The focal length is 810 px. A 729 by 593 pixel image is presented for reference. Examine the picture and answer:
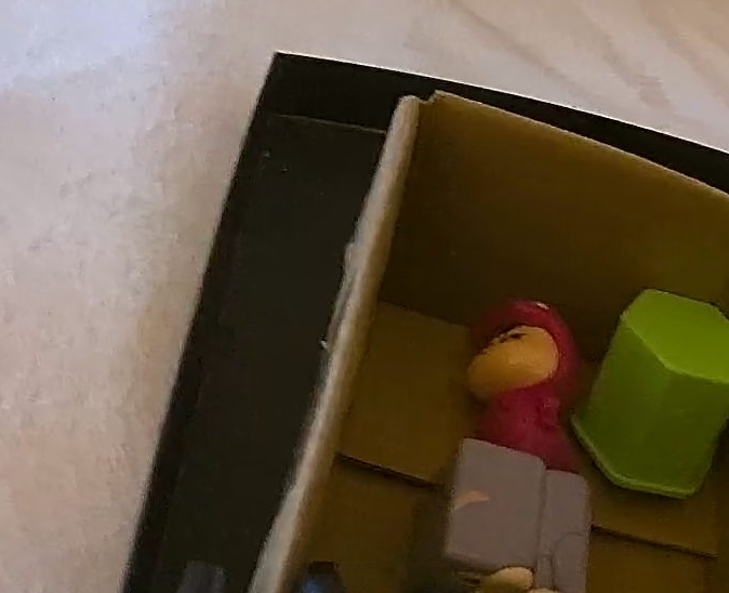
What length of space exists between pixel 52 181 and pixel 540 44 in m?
0.301

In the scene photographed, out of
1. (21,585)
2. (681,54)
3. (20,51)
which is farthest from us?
(681,54)

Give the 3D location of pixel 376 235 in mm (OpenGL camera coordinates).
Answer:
(3, 14, -190)

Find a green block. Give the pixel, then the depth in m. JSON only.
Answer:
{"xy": [670, 392], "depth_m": 0.234}

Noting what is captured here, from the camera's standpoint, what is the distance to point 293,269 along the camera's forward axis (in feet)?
1.023

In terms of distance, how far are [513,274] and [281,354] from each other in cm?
8.6

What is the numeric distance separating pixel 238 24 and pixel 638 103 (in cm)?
23.5

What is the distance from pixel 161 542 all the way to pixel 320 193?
0.550 ft

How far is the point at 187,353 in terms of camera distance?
0.253 metres

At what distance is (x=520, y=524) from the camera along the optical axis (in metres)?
0.212

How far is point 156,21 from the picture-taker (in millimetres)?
426

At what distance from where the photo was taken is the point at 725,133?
0.452 meters

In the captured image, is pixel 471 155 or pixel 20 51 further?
pixel 20 51

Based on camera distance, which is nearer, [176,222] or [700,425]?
[700,425]

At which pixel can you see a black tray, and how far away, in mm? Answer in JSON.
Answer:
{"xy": [198, 382], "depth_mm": 265}

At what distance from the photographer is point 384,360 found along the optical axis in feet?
0.921

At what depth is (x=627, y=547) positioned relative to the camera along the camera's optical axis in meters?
0.253

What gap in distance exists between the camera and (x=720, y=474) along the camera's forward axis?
0.876ft

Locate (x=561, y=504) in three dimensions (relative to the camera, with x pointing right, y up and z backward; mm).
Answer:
(57, -58, -220)
